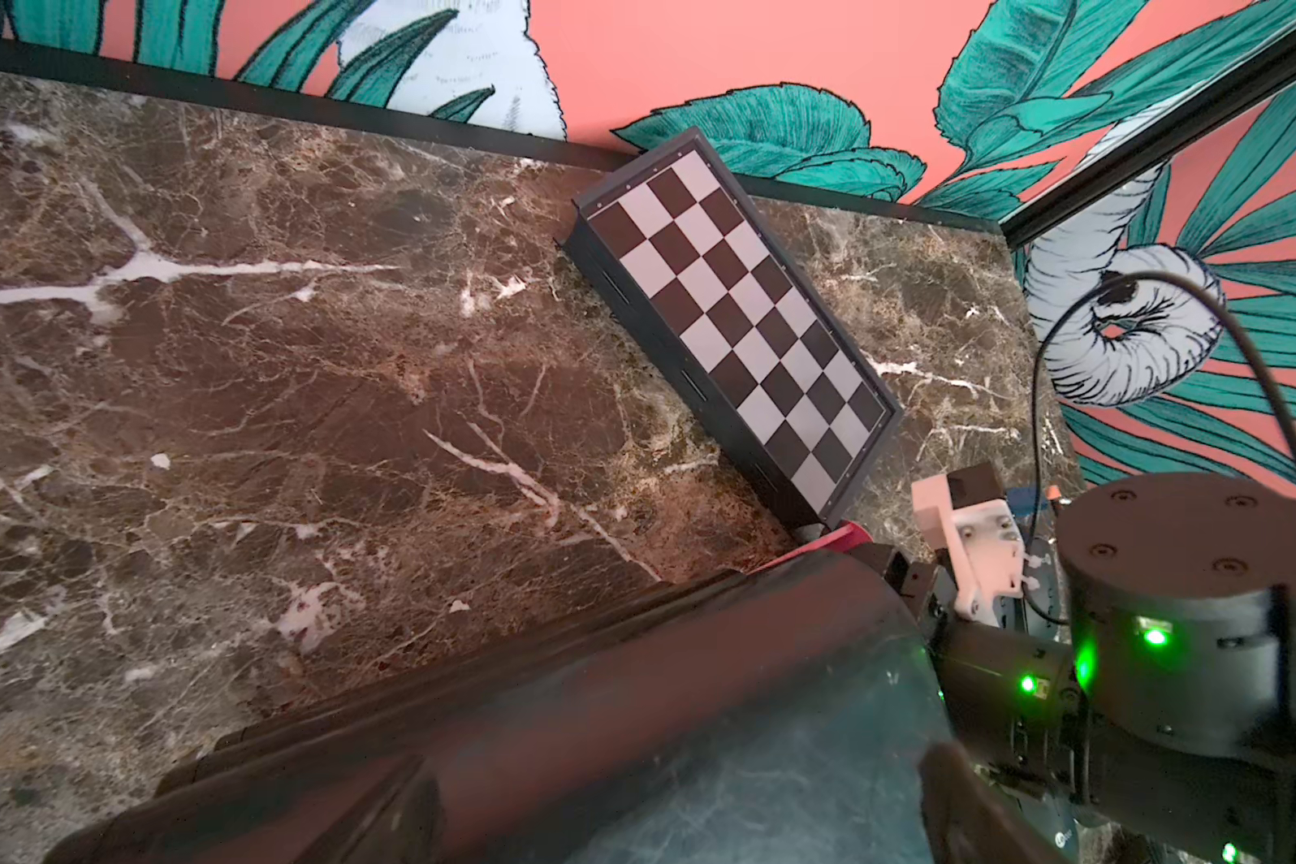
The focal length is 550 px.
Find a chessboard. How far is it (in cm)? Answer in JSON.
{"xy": [726, 316], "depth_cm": 35.0}
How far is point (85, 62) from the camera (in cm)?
25.3
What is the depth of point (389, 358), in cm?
28.4
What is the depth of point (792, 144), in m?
0.46
